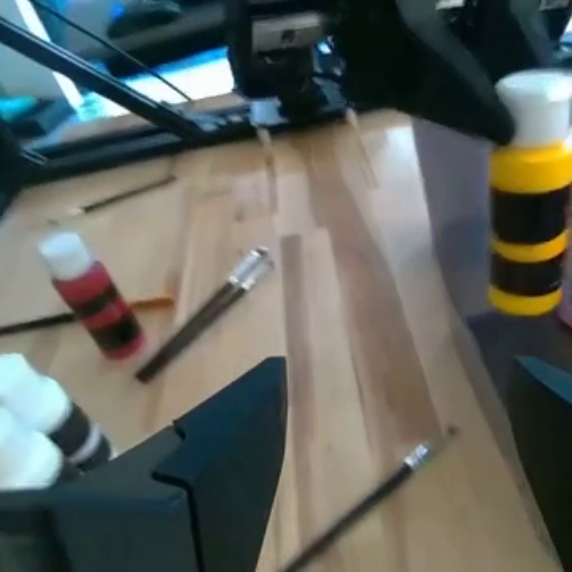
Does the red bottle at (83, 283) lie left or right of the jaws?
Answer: left
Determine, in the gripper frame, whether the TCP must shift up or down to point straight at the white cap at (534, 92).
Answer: up
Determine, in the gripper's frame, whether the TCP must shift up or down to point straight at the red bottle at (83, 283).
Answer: down
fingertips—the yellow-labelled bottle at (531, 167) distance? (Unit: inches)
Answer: 4.5 in
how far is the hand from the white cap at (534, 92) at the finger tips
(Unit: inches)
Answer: 4.7 in
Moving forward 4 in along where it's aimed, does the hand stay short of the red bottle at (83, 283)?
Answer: yes
